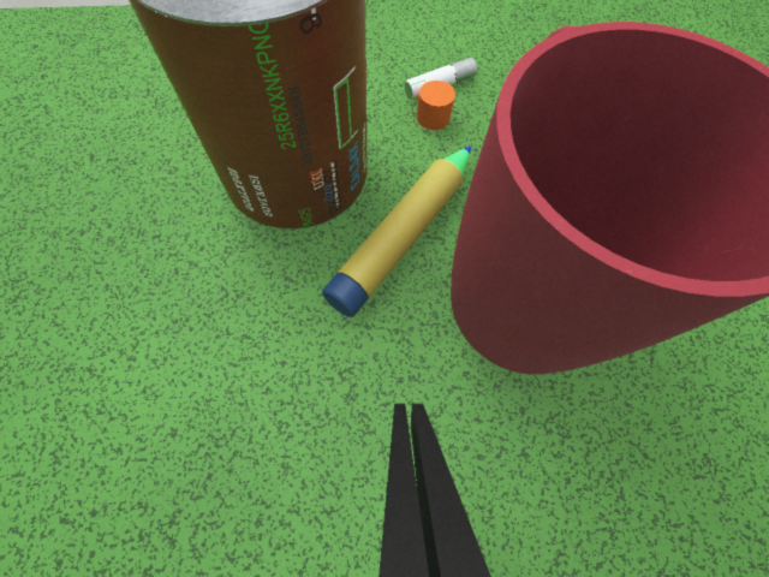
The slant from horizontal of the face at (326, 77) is 90°.
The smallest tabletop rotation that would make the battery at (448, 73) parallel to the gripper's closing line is 28°.
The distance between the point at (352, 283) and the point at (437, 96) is 11.8 cm.
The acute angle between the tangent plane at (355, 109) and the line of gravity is 0°.
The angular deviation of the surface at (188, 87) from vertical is 1°.
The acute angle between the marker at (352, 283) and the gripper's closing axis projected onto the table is 54°.
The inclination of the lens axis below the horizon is 66°.
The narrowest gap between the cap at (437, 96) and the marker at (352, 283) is 2.4 cm.
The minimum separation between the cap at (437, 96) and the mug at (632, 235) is 4.5 cm.
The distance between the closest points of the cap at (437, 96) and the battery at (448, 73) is 0.5 cm.
